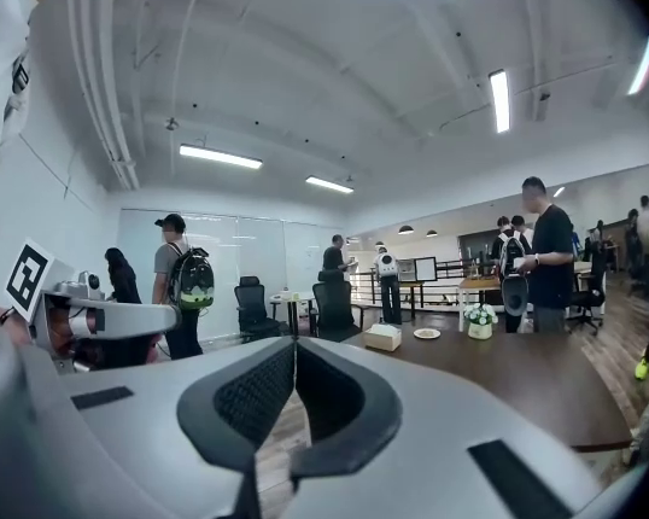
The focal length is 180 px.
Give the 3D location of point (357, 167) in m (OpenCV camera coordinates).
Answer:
(0.880, -2.315, 4.309)

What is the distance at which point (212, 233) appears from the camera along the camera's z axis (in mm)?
3021

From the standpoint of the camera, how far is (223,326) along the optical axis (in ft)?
9.906

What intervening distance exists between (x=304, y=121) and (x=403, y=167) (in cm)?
268.8

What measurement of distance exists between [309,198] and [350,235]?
67.82 inches

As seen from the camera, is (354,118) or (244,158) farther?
(354,118)

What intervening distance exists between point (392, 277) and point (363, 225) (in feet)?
7.847

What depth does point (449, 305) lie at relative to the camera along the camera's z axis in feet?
12.053

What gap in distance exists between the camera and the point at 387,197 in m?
4.517

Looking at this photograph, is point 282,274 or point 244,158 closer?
point 244,158

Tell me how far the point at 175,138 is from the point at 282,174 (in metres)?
2.409

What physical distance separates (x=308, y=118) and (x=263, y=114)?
76.4 centimetres

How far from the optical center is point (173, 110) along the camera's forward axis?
123.8 cm

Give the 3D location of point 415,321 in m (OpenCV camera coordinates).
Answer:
(1.796, 1.213, 3.381)

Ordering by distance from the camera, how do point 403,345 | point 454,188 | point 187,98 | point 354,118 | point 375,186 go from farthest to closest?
1. point 375,186
2. point 454,188
3. point 354,118
4. point 187,98
5. point 403,345

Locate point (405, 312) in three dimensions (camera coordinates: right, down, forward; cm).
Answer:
(190.2, 121.6, 407.9)

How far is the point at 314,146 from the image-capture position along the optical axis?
338.9 centimetres

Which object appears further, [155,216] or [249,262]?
[249,262]

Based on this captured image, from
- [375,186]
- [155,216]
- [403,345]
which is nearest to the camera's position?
[403,345]

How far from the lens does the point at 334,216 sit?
5251mm

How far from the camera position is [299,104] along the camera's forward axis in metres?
2.302

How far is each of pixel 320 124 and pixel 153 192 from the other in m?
3.228

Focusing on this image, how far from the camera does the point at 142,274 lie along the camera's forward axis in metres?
2.117
